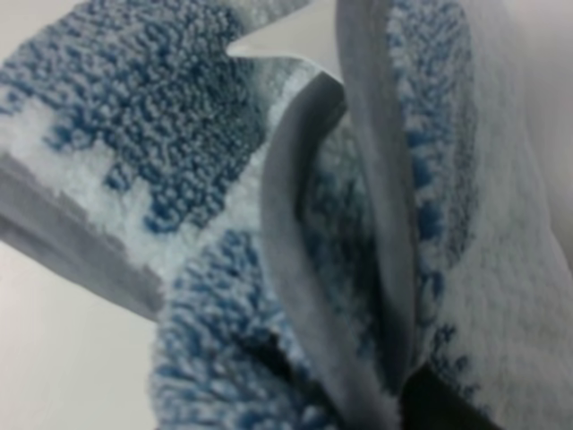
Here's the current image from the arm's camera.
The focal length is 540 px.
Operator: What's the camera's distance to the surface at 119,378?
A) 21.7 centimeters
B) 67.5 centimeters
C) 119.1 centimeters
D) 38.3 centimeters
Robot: A
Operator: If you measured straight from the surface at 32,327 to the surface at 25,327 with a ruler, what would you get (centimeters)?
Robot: 0.3 centimeters
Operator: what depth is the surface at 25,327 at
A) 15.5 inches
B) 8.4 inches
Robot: B
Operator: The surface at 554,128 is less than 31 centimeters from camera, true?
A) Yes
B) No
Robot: A
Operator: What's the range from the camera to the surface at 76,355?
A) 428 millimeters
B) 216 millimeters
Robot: B
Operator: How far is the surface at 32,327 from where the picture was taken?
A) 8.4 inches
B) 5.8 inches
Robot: A
